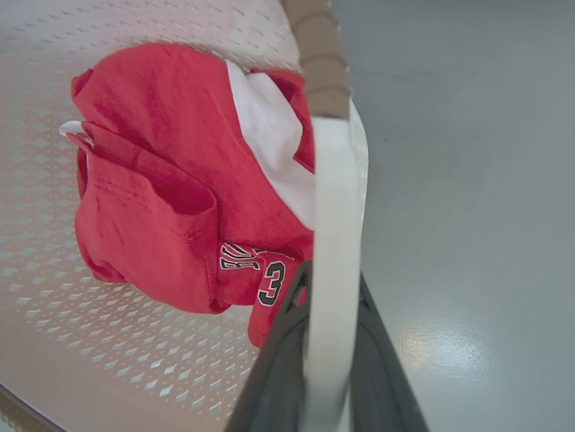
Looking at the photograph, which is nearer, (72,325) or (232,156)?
(232,156)

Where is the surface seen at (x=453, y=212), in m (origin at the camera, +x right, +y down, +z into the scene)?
(0.129, -0.003, 0.215)

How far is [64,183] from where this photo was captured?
24.7 cm

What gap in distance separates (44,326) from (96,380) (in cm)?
6.2

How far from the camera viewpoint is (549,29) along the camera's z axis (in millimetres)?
177

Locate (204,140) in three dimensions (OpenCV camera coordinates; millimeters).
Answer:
(-44, -40, 163)

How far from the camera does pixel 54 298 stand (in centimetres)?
24.3

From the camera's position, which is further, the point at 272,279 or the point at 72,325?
the point at 72,325

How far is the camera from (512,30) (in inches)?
7.34

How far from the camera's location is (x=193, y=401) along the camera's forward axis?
0.200 meters

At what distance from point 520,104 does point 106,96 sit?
0.267 m

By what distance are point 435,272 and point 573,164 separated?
12.5 cm

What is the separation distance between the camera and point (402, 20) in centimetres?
21.5

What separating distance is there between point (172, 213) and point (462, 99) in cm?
21.5

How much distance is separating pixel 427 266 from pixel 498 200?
2.88 inches

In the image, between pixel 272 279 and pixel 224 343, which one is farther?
pixel 224 343

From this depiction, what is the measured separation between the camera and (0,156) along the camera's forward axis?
0.216 meters

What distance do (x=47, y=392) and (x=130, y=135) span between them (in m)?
0.172

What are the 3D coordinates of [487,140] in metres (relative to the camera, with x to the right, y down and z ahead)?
(0.149, -0.057, 0.202)

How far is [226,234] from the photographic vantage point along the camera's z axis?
17.9cm

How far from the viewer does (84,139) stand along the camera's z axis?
18.1cm
